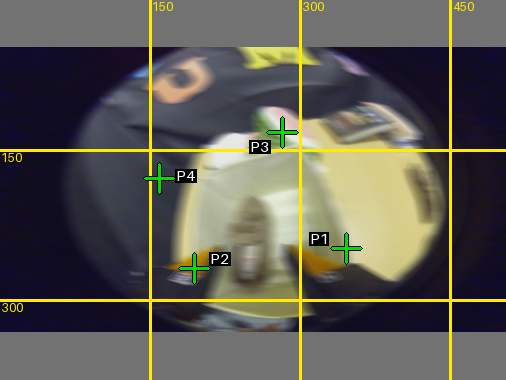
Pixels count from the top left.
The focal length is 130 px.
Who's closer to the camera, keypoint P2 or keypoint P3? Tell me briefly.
Comparing keypoint P2 with keypoint P3, the nearer to the camera is keypoint P2.
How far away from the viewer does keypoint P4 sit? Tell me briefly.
Looking through the camera, keypoint P4 is about 60.9 centimetres away.
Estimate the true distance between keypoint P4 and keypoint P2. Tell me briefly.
The distance separating keypoint P4 and keypoint P2 is roughly 77.5 centimetres.
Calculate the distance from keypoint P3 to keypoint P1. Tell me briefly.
Keypoint P3 and keypoint P1 sit about 29.8 centimetres from each other.
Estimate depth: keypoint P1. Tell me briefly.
Looking through the camera, keypoint P1 is about 9.6 centimetres away.
